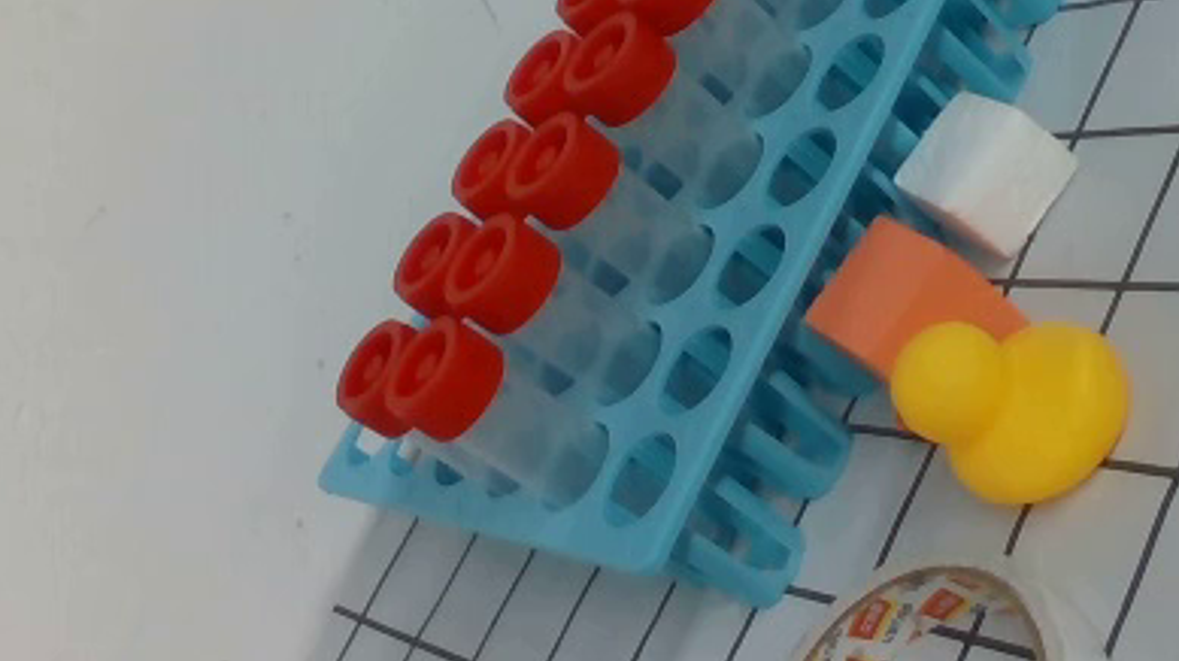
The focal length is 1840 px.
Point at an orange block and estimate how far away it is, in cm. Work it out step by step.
Pixel: (901, 283)
Opposite edges: (877, 372), (959, 256)
Apparent size = √((959 - 877)² + (372 - 256)²) = 142 px
True size ≈ 3.5 cm
Depth = focal length × true size / apparent size = 1840 × 3.5 / 142 = 45.4 cm
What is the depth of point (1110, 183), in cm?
48.3
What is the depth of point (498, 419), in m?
0.47
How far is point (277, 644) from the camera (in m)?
0.65
